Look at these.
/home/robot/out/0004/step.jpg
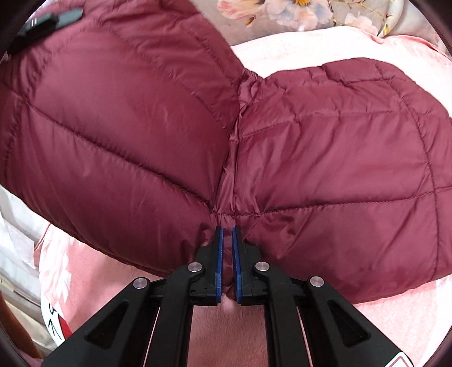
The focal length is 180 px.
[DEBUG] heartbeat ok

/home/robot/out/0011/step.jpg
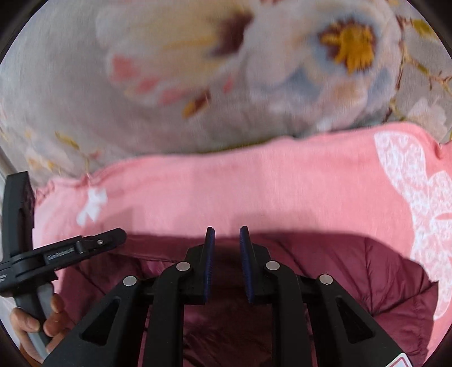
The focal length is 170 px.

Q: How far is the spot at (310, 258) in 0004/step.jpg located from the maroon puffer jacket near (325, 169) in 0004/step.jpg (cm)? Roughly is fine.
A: Around 5 cm.
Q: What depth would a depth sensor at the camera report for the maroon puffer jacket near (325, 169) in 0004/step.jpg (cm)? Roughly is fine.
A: Around 9 cm.
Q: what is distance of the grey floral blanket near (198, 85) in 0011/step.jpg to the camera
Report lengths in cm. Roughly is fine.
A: Around 16 cm.
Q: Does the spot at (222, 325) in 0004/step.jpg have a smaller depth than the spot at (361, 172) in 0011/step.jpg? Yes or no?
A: Yes.
